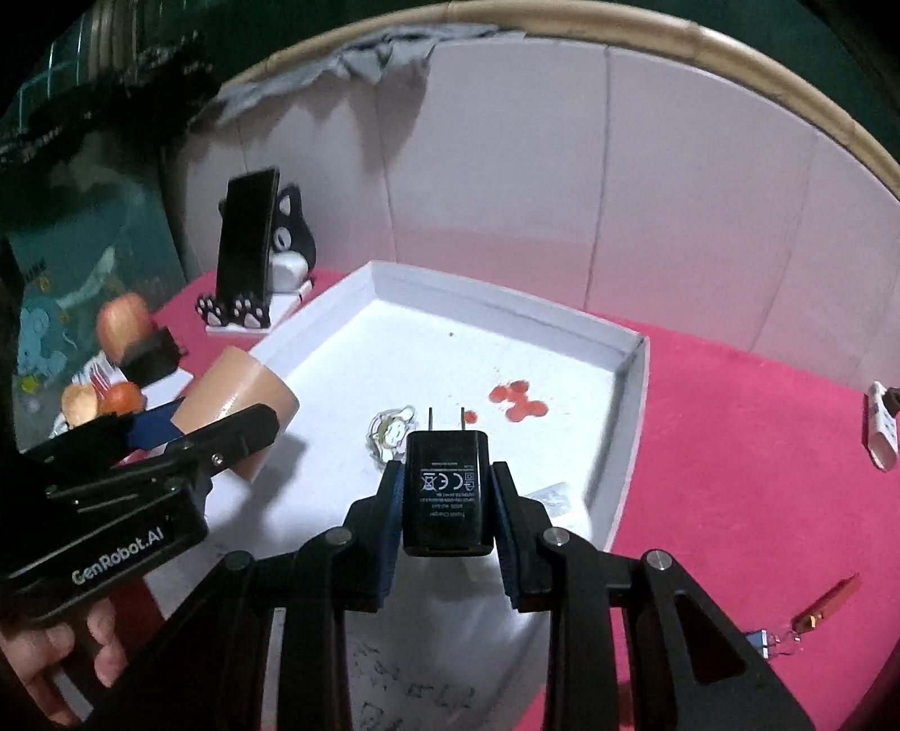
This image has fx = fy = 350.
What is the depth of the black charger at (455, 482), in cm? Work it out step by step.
Actual size ≈ 2.7 cm
Edges: (404, 482), (489, 482)
Size in the image = 489 - 404 = 85 px
Distance = focal length · actual size / size in the image = 350 · 2.7 / 85 = 11.1 cm
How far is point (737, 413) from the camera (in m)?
0.210
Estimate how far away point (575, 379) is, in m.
0.250
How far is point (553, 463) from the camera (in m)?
0.202
